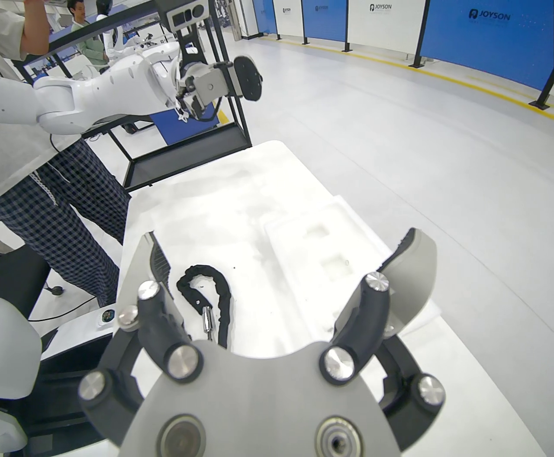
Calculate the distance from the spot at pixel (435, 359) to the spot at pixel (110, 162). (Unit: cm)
309.3 cm.
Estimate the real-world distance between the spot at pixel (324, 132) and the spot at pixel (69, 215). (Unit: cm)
186.1 cm.
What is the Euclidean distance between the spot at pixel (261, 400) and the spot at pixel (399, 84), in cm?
311.7 cm.
